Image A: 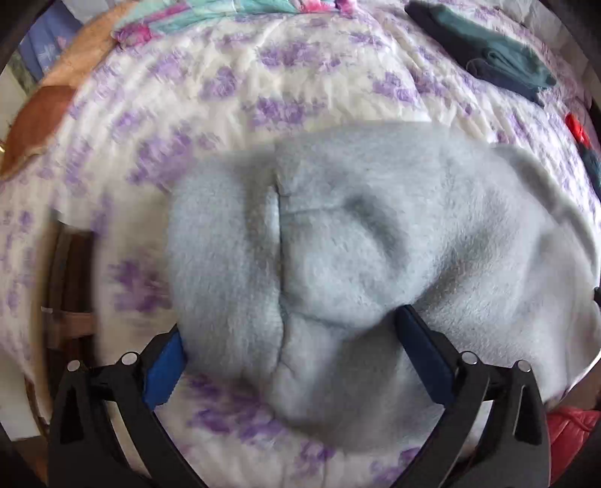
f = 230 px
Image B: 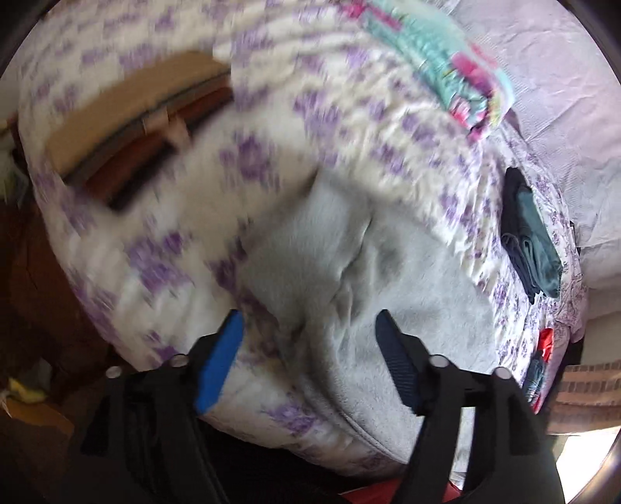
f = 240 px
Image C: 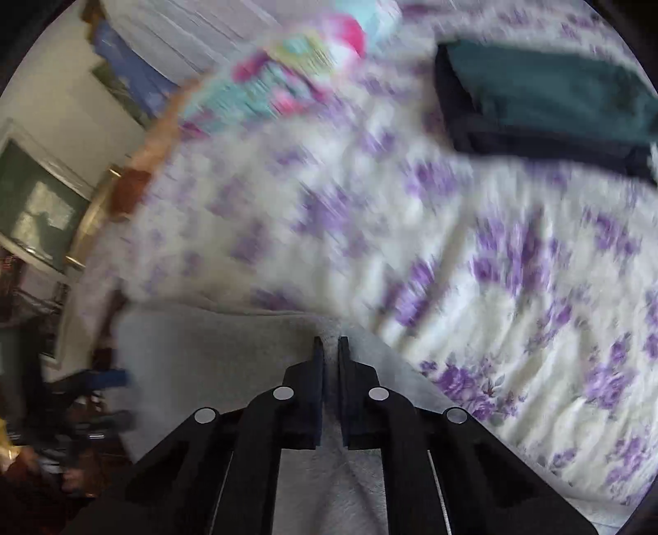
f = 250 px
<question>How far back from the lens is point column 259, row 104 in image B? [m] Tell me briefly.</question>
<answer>0.190 metres from the camera.</answer>
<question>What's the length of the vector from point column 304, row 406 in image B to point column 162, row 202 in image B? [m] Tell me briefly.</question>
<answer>Around 0.188 metres.</answer>
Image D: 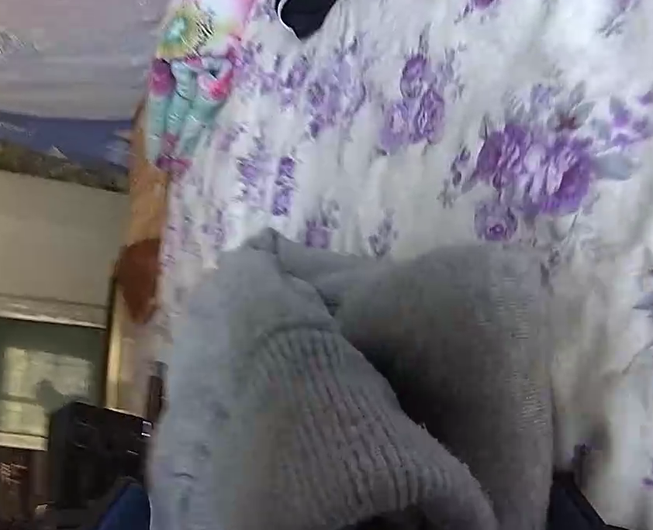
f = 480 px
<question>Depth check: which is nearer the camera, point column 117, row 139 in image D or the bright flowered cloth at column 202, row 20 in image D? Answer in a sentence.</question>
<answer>That would be the bright flowered cloth at column 202, row 20 in image D.</answer>
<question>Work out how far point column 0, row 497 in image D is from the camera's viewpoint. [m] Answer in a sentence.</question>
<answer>Point column 0, row 497 in image D sits about 1.575 metres away.</answer>
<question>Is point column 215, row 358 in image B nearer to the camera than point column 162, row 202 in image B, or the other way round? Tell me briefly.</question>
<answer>That's point column 215, row 358 in image B.</answer>
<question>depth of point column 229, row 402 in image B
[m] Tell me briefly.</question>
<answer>Approximately 0.143 metres.</answer>
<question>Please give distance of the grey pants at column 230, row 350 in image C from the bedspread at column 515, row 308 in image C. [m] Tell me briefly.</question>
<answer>Around 0.182 metres, point to point.</answer>
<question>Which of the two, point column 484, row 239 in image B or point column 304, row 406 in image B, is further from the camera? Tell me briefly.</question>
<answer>Point column 484, row 239 in image B, I'd say.</answer>
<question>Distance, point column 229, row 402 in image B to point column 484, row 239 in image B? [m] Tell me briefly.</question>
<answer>~0.409 metres</answer>
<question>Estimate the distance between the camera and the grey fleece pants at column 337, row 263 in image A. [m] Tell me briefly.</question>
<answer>0.085 metres.</answer>
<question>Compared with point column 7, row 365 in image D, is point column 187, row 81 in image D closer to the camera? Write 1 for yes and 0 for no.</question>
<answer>1</answer>
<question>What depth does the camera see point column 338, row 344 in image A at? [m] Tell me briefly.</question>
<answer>Approximately 0.092 metres.</answer>
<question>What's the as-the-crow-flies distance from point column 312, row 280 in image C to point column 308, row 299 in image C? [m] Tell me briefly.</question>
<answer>Roughly 0.016 metres.</answer>
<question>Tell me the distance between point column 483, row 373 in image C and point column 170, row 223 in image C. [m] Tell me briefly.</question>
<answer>Close to 0.428 metres.</answer>
